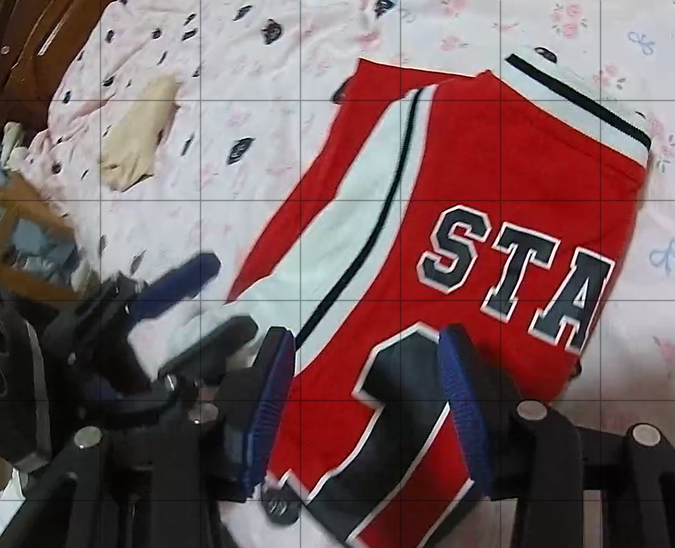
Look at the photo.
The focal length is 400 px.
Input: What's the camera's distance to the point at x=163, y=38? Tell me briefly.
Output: 71.2 cm.
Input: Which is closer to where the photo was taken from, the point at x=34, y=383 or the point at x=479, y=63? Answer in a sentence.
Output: The point at x=34, y=383 sits closer.
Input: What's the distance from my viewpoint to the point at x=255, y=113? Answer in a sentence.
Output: The depth is 35.0 cm.
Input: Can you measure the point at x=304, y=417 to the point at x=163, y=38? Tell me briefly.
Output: About 86.6 cm, straight-line.
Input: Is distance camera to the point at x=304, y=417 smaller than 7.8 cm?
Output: No.
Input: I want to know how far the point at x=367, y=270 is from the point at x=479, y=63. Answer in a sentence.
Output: They're about 15.1 cm apart.
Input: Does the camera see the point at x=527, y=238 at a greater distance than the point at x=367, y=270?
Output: No.
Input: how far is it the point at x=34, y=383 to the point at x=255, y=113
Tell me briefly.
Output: Approximately 29.6 cm.
